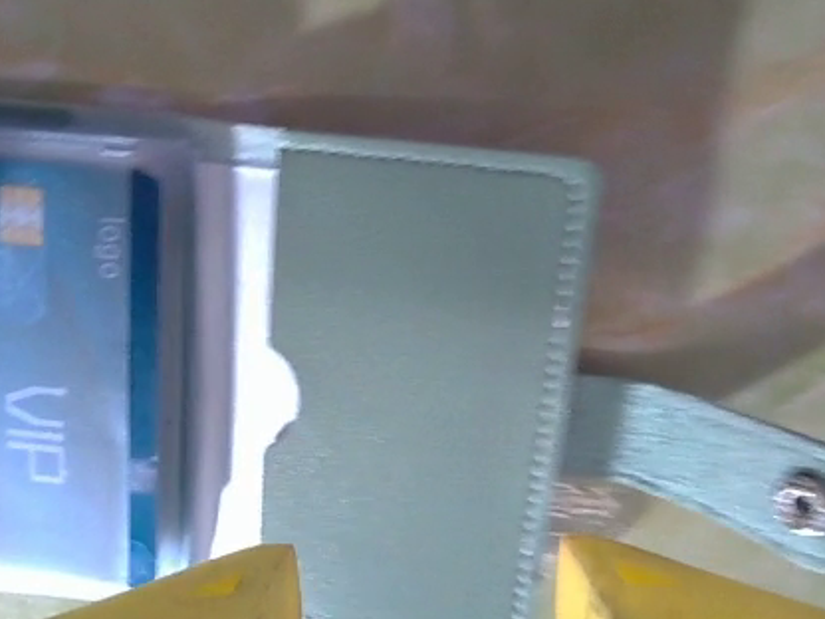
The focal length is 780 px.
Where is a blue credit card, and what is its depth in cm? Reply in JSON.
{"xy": [14, 373], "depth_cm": 15.3}
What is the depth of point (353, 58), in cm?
14.8
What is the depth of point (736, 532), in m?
0.161
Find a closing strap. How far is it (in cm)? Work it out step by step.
Pixel: (726, 463)
Edge pixels: (709, 515), (745, 416)
Span in pixels = sqrt((745 - 709)^2 + (515 - 416)^2) = 105 px
True span ≈ 2.2 cm
Depth = focal length * true span / span in pixels = 780 * 2.2 / 105 = 16.3 cm
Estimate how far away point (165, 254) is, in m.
0.145
